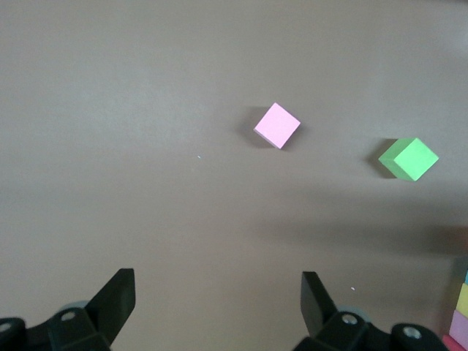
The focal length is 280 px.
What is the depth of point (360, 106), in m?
0.572
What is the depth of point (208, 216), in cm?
59.9
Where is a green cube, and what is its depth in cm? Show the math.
Position in the image: (408, 159)
Endpoints: (393, 173), (424, 143)
Size in the image = √((424 − 393)² + (173 − 143)²) = 43 px
Physical size ≈ 7.8 cm
Depth = focal length × physical size / size in the image = 280 × 7.8 / 43 = 50.8 cm
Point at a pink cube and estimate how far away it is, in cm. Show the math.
Position in the image: (276, 126)
Endpoints: (266, 140), (287, 112)
Size in the image = √((287 − 266)² + (140 − 112)²) = 35 px
Physical size ≈ 6.3 cm
Depth = focal length × physical size / size in the image = 280 × 6.3 / 35 = 50.4 cm
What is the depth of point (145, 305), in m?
0.622
